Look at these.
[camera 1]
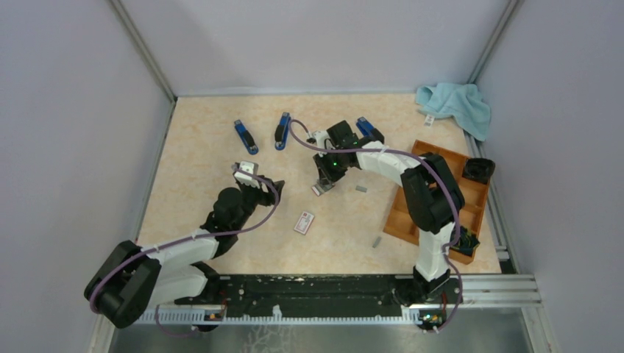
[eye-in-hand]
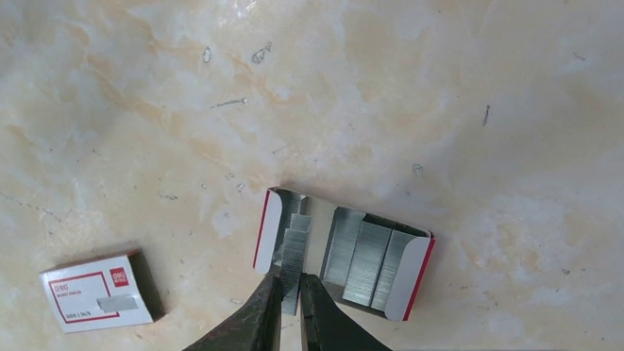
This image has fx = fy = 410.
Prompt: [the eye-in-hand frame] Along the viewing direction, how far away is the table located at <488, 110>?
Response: Approximately 14.7cm.

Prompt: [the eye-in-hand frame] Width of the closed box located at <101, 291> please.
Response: 4.0cm wide.

